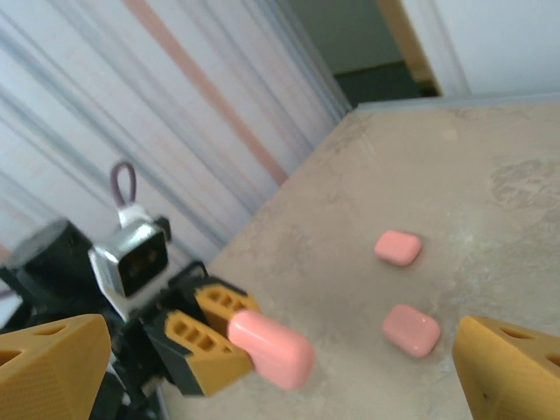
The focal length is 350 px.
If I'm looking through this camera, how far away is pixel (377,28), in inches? 109.7 inches from the camera.
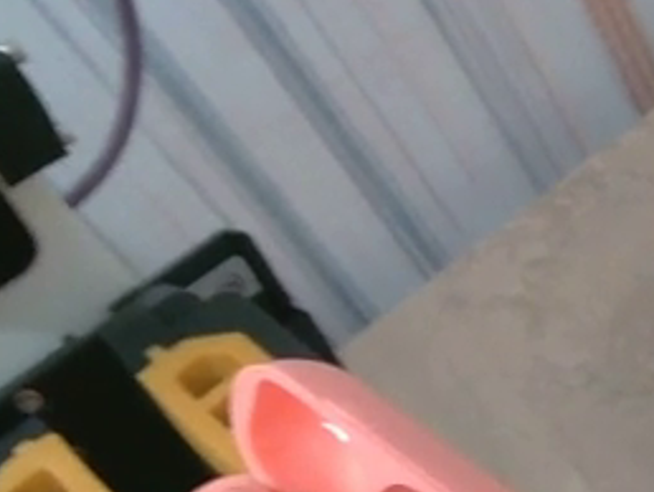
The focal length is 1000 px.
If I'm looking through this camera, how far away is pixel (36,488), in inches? 7.2 inches from the camera.
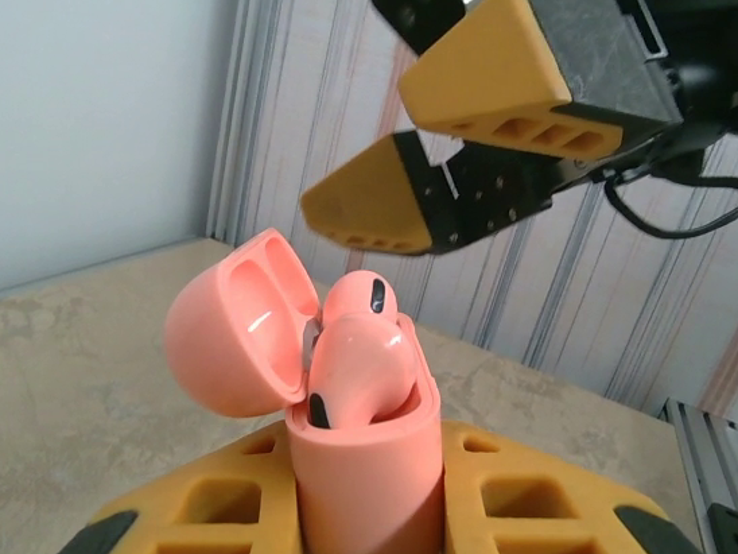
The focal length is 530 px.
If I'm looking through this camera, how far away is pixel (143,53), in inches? 28.0 inches from the camera.
